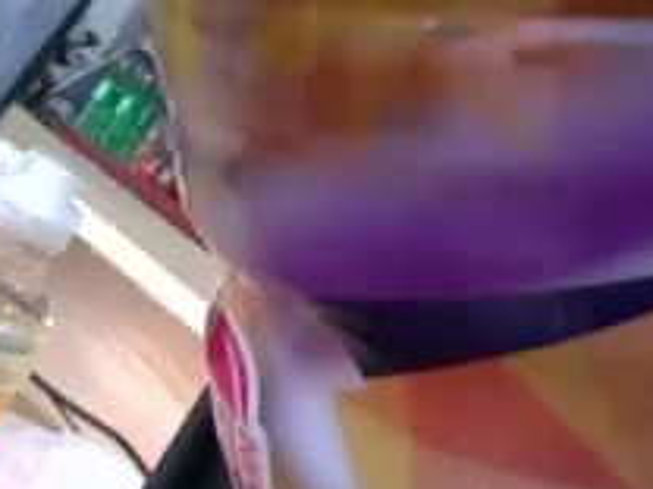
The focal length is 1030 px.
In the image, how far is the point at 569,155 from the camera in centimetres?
5.4

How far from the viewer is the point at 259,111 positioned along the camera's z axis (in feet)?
0.202

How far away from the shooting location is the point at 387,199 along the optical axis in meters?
0.058

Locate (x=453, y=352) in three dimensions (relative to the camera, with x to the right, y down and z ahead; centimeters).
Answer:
(0.8, 0.6, 6.0)

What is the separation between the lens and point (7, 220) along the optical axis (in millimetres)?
424

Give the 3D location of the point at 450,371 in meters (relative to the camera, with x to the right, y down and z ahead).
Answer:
(0.007, 0.008, 0.061)

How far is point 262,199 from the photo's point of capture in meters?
0.064

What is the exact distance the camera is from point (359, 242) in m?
0.060

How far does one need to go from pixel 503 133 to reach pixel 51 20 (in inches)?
29.18

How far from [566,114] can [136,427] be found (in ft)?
2.469

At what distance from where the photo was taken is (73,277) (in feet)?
2.714

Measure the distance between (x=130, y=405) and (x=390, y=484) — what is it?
742mm

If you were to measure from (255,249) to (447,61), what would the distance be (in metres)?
0.018

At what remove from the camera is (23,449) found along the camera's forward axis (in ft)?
1.585

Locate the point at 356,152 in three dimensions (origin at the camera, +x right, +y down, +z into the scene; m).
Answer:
(0.002, -0.005, 0.059)

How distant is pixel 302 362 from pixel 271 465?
1.1 cm

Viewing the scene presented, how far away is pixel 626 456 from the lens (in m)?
0.060
